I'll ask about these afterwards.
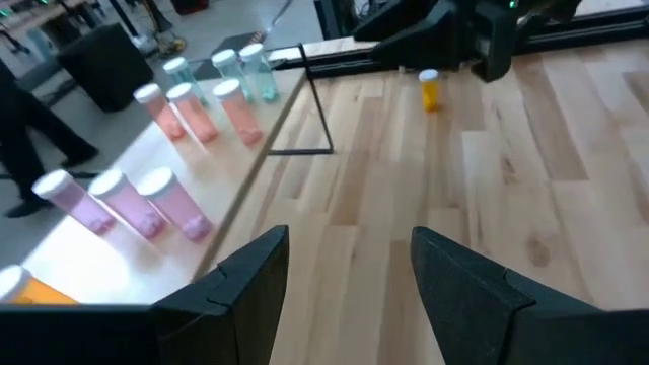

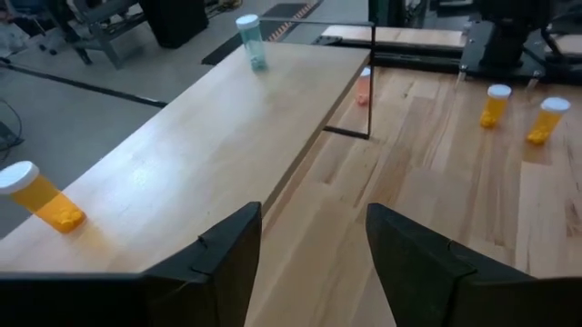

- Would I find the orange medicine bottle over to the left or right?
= left
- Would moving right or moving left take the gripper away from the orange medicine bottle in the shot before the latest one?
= right
